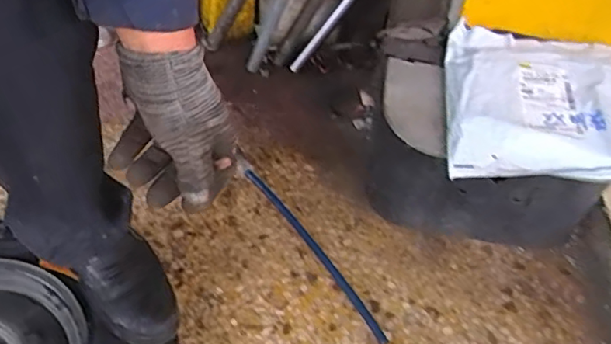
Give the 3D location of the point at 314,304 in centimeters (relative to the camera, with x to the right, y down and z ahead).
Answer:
(1.1, 19.3, 81.3)

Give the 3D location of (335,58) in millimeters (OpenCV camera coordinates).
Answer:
(65, -255, 1261)

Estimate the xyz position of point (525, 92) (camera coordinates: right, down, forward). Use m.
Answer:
(0.315, -0.114, 0.835)

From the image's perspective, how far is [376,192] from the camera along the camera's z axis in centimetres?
95.6

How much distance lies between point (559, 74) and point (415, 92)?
20.8 cm

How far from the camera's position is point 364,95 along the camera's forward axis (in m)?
1.065

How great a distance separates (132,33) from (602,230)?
2.604 ft

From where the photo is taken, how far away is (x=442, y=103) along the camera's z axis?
82.8 centimetres

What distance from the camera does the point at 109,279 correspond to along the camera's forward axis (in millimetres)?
644

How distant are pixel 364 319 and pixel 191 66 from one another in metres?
0.536

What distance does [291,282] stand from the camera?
834mm

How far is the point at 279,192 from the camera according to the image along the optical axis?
3.187 ft

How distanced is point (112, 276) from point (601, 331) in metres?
0.686

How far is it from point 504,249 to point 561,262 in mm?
96

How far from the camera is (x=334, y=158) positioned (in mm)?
1046

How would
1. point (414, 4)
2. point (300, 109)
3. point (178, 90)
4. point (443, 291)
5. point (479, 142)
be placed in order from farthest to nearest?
point (300, 109) → point (414, 4) → point (443, 291) → point (479, 142) → point (178, 90)

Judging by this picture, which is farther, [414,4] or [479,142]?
[414,4]

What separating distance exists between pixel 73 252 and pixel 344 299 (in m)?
0.387

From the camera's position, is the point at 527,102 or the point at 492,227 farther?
the point at 492,227

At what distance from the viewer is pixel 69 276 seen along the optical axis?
0.704 metres

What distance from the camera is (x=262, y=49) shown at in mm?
1224

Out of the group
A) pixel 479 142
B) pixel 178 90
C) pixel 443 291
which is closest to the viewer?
pixel 178 90
